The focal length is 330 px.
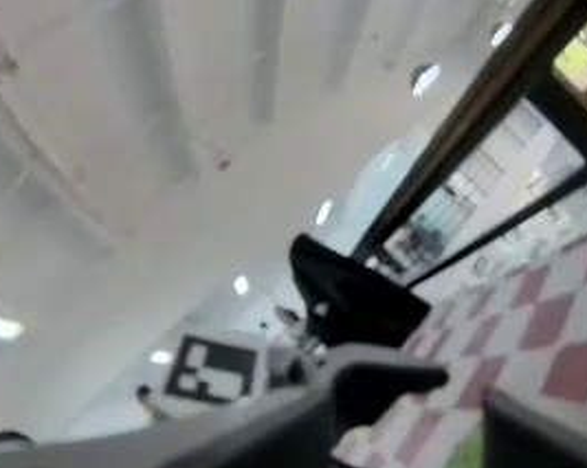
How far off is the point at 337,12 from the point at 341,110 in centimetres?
151.2

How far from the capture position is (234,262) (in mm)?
4520

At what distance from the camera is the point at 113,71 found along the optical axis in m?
2.68

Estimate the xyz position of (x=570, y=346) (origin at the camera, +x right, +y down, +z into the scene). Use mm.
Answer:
(252, 111, 231)

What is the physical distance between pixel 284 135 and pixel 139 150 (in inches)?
79.61

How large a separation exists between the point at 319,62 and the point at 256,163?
168.1 centimetres

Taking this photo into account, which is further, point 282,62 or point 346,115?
point 346,115

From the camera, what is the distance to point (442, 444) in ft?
0.99

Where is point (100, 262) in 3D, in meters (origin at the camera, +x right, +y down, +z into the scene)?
(-2.471, 0.353, 4.214)

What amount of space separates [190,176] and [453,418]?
4623 mm

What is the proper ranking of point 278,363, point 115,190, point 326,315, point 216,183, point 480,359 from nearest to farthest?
point 278,363
point 480,359
point 326,315
point 115,190
point 216,183

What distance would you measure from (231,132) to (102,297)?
2.65 meters

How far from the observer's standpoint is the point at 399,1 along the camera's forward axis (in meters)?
3.95

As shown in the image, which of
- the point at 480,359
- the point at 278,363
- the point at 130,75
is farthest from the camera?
the point at 130,75

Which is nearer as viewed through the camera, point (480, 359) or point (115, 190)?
point (480, 359)

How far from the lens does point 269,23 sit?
3432 millimetres

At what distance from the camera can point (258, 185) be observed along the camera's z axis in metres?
4.66

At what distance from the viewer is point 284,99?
4.54 metres

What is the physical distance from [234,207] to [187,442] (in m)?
4.58

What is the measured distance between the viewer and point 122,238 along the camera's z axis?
422.8 cm

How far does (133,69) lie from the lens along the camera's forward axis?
9.278 ft

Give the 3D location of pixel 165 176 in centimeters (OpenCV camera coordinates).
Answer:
(-159.8, -69.4, 421.4)

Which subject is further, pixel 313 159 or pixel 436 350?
pixel 313 159
